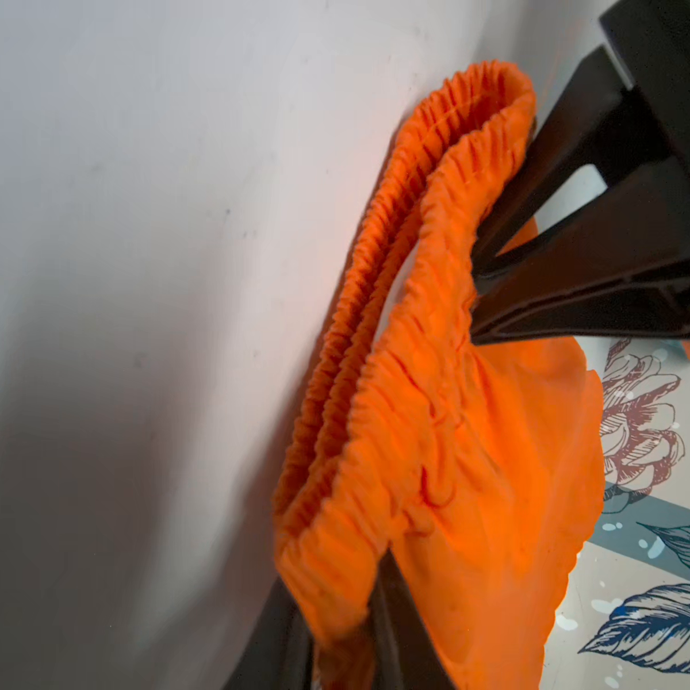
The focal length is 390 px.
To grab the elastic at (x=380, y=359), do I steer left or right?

right

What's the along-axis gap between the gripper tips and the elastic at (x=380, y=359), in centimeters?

1.9 centimeters

